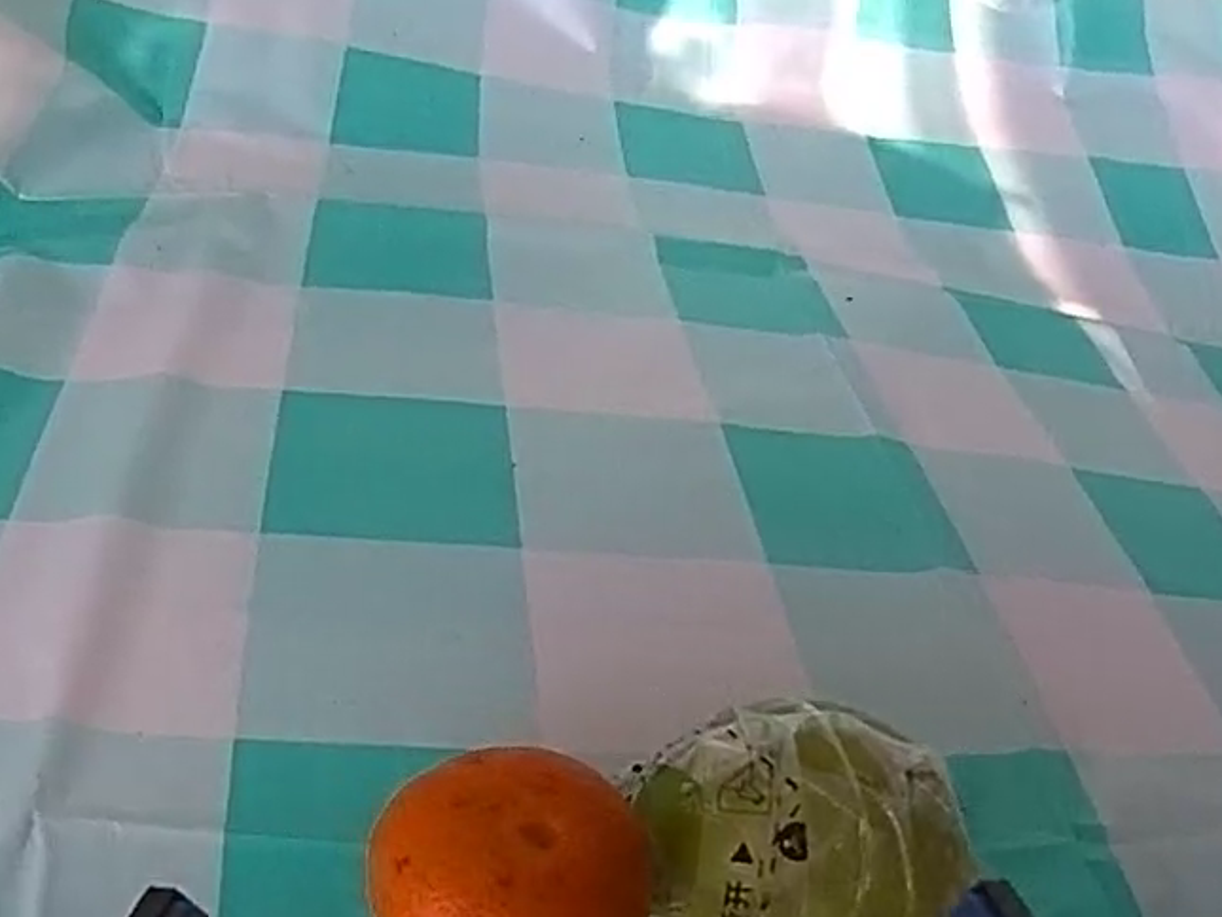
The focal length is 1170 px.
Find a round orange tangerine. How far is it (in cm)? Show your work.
Location: (514, 906)
Edges: (366, 884), (650, 884)
Size in pixels = 650 - 366 = 284 px
Real size ~ 4.1 cm
Distance = focal length * real size / size in pixels = 1170 * 4.1 / 284 = 16.9 cm
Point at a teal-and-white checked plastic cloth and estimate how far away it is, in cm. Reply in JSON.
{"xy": [400, 480], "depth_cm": 26.6}
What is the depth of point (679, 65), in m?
0.48
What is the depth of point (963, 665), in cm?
25.4
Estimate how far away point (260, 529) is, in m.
0.24
